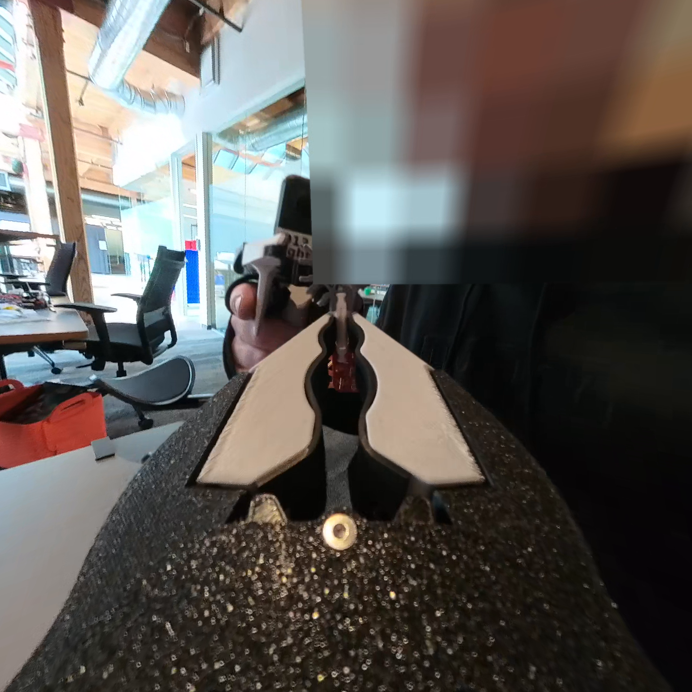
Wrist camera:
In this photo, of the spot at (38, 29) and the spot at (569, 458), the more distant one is the spot at (38, 29).
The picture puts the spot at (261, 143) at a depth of 11.5 ft.
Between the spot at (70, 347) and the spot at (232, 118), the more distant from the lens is the spot at (232, 118).
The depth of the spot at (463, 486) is 0.2 ft.
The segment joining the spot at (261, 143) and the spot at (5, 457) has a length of 12.2 ft.
